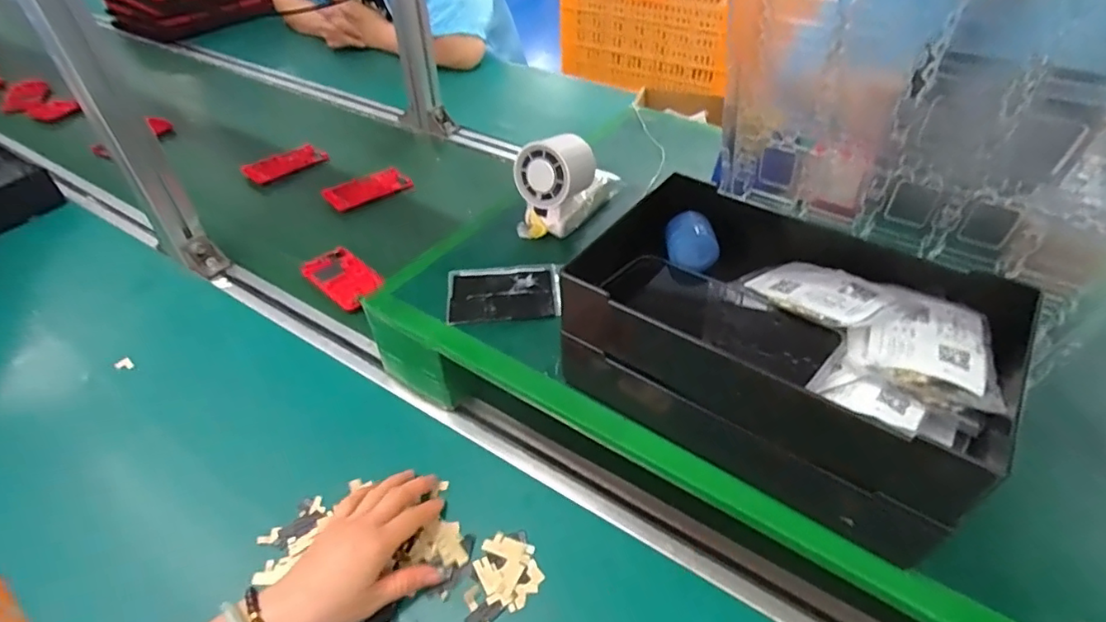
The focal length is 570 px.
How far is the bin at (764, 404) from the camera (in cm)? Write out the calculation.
Edge pixels: (561, 297), (1015, 441)
Physical span ≈ 32.9 cm
Apparent span = √((1015 − 561)² + (441 − 297)²) = 476 px
Depth = focal length × physical span ÷ apparent span = 570 × 32.9 ÷ 476 = 39.4 cm
